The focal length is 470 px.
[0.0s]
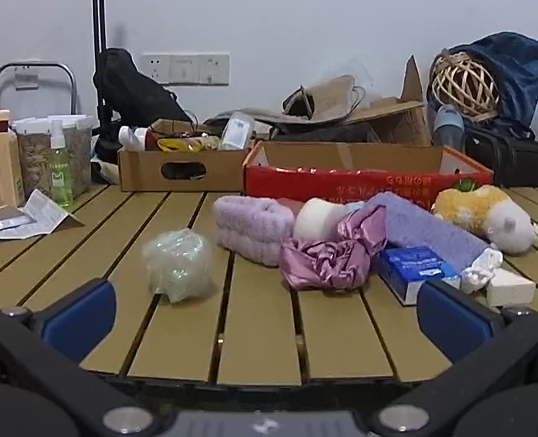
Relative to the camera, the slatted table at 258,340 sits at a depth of 0.338 metres.
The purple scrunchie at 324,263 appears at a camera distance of 0.399 metres.
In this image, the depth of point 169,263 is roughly 0.371 metres.
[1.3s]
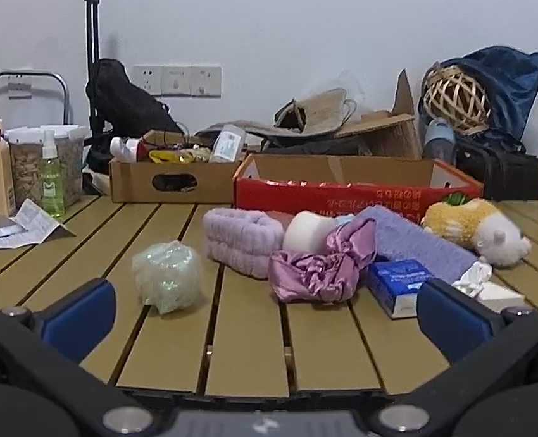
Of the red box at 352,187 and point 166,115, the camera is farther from point 166,115.
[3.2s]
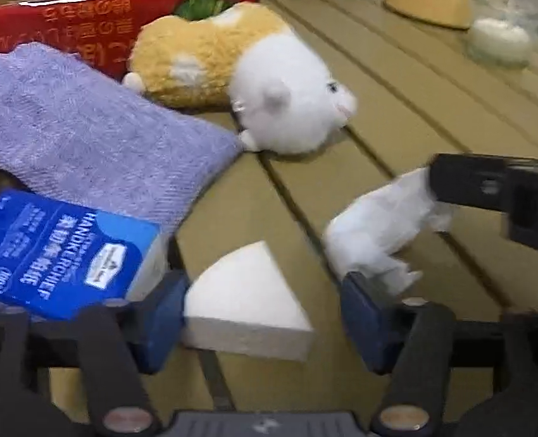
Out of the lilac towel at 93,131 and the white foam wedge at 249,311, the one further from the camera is the lilac towel.
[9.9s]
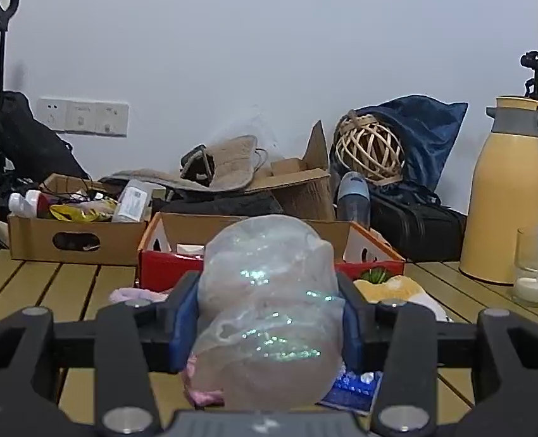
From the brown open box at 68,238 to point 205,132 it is 0.678 metres.
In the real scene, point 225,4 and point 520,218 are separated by 0.942 metres, point to point.
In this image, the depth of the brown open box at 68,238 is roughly 0.657 metres.
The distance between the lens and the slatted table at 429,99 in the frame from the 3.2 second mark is 0.311 metres.
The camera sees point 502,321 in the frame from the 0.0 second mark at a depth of 0.100 metres.
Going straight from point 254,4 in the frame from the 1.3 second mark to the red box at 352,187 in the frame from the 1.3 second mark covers 0.870 metres.
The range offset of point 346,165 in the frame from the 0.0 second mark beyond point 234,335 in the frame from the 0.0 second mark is 0.452 metres.
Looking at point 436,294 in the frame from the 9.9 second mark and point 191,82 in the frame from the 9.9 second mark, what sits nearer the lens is point 436,294 in the frame from the 9.9 second mark.
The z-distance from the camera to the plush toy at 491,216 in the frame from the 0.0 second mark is 0.501 metres.
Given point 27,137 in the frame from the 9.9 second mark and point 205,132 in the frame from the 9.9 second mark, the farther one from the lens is point 205,132 in the frame from the 9.9 second mark.
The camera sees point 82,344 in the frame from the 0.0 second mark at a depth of 0.119 metres.
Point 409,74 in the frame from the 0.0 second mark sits 1.020 metres from the camera.
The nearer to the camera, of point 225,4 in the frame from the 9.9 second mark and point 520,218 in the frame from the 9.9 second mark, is point 520,218 in the frame from the 9.9 second mark.
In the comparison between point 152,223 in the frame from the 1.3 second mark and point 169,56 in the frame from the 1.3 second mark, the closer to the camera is point 152,223 in the frame from the 1.3 second mark.
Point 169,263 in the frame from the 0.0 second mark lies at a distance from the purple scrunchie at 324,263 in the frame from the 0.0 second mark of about 0.129 metres.
